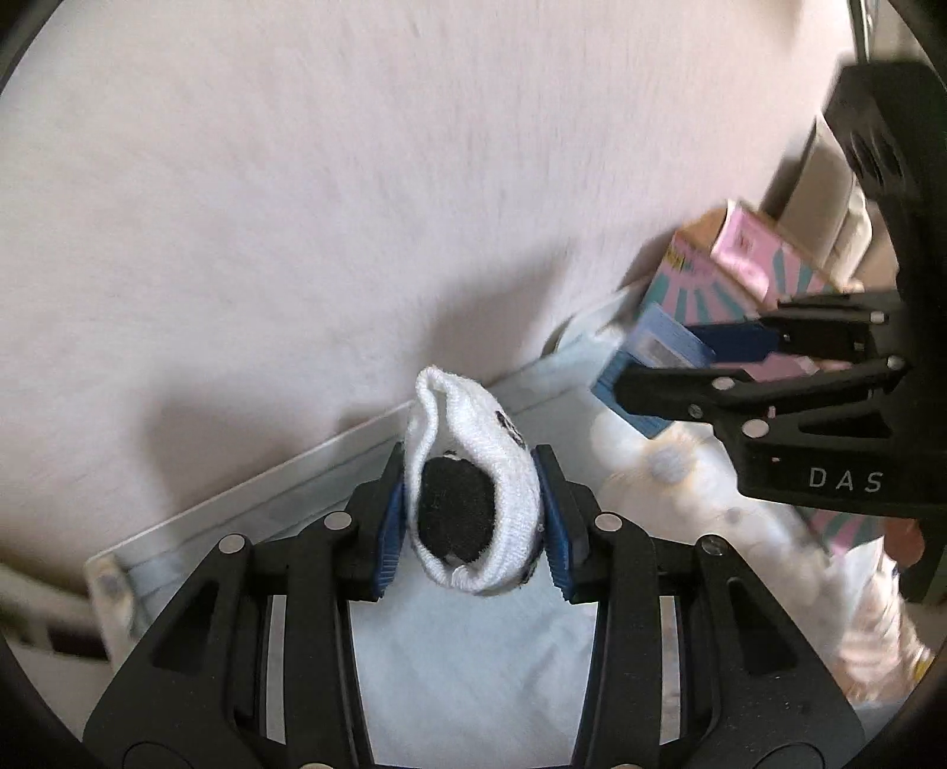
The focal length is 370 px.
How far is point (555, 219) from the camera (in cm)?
17.2
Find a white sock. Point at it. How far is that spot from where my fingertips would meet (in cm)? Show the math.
Where the fingertips would meet: pixel (474, 463), depth ≈ 13.1 cm
White sock: pixel (478, 425), depth ≈ 9.7 cm
Forward = object depth - fingertip depth = 9.7 - 13.1 = -3.4 cm
Right of the fingertips ≈ 0.1 cm
Down from the fingertips ≈ -2.0 cm
Total distance = √(forward² + right² + down²) = √((-3.4)² + 0.1² + (-2.0)²) = 3.9 cm
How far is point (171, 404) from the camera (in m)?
0.100
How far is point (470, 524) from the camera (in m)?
0.088
